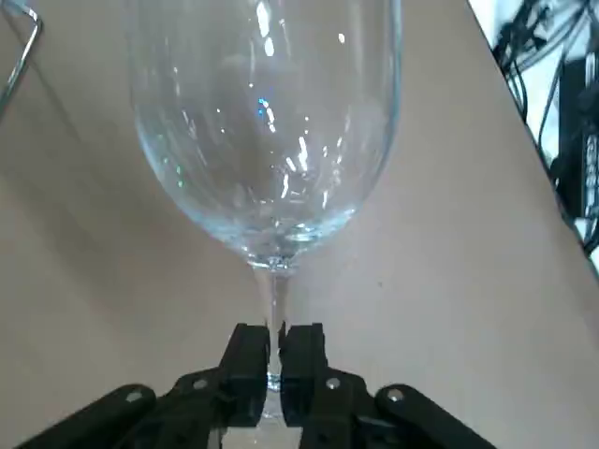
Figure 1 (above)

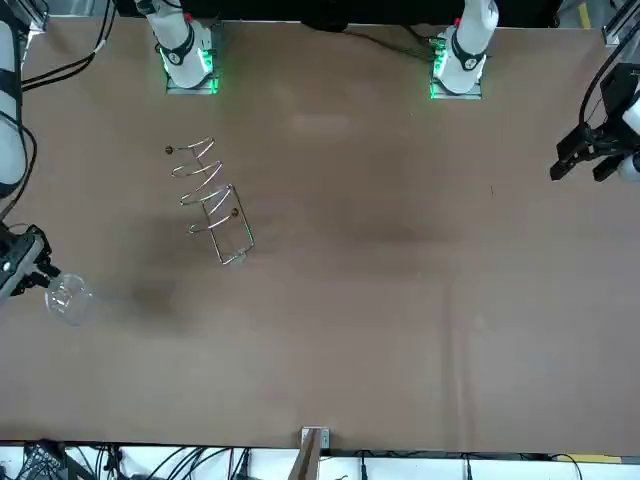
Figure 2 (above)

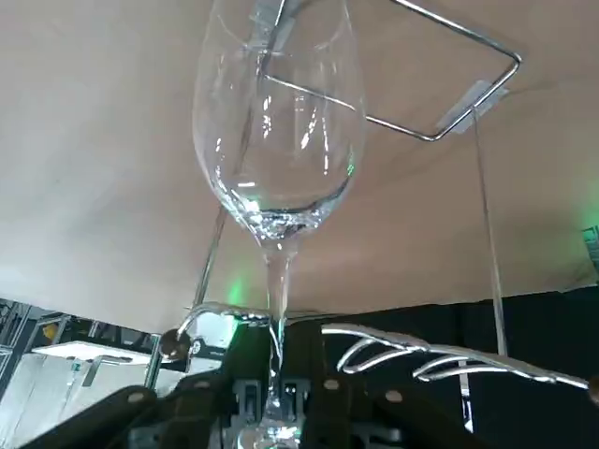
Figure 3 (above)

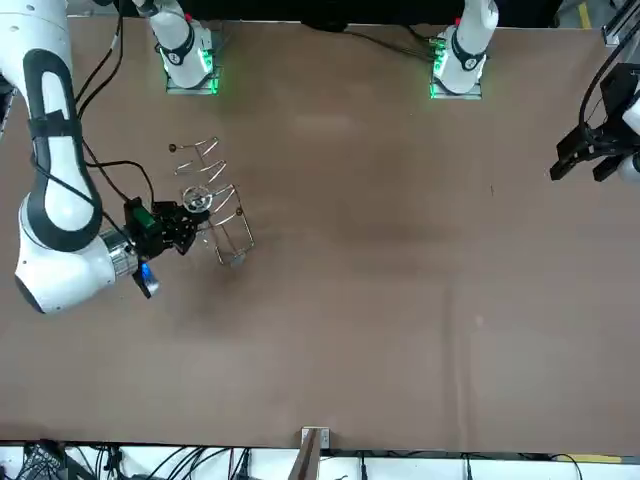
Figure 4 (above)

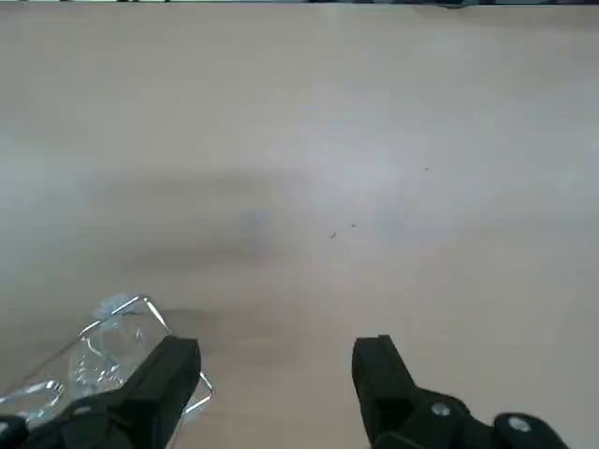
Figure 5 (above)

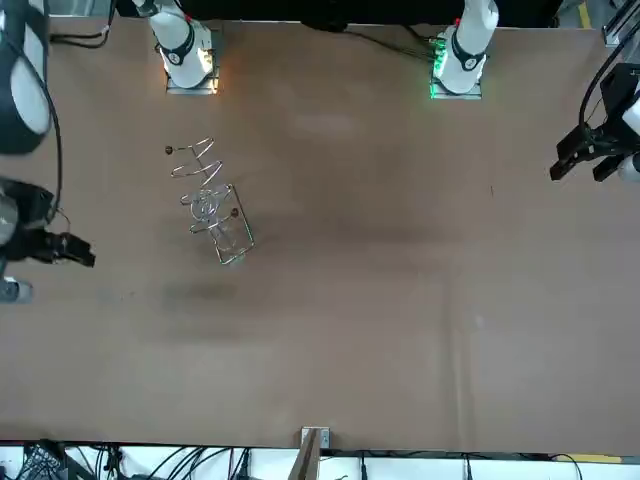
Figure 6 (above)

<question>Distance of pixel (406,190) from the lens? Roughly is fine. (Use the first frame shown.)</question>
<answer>From where the picture was taken, pixel (406,190) is about 422mm away.</answer>
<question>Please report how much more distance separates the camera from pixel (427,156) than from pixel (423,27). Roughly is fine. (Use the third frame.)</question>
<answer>The extra depth of pixel (427,156) over pixel (423,27) is 131mm.</answer>
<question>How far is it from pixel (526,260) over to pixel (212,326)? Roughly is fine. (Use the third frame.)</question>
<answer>The straight-line distance between pixel (526,260) and pixel (212,326) is 803mm.</answer>
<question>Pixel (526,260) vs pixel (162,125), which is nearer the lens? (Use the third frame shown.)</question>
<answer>Between pixel (162,125) and pixel (526,260), the nearer to the camera turns out to be pixel (162,125).</answer>
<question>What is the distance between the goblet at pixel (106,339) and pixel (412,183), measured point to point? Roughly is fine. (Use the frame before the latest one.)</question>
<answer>In the real scene, the goblet at pixel (106,339) and pixel (412,183) are separated by 525mm, point to point.</answer>
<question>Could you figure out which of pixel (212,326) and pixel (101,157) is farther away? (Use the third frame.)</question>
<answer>Between pixel (101,157) and pixel (212,326), the one that lies farther from the camera is pixel (212,326).</answer>
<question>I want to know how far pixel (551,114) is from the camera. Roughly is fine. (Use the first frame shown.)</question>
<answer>Relative to the camera, pixel (551,114) sits at a depth of 416mm.</answer>
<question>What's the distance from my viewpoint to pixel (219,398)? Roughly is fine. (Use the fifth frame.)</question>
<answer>The z-distance from the camera to pixel (219,398) is 577mm.</answer>
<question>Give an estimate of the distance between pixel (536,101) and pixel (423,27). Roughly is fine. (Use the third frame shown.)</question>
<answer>A straight line from pixel (536,101) to pixel (423,27) would be 138mm long.</answer>
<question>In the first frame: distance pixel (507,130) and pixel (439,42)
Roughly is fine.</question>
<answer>Measured in 3D, the distance from pixel (507,130) to pixel (439,42) is 128mm.</answer>
